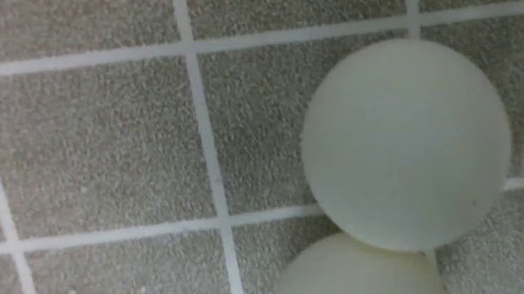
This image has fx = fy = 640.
### Before I do anything, I need to know how wide the white ball @ column 406, row 137 is.
[A] 21 cm [B] 12 cm [C] 4 cm [D] 7 cm
C

### What depth would a depth sensor at the camera report for the white ball @ column 406, row 137?
[A] 11 cm [B] 5 cm [C] 24 cm
A

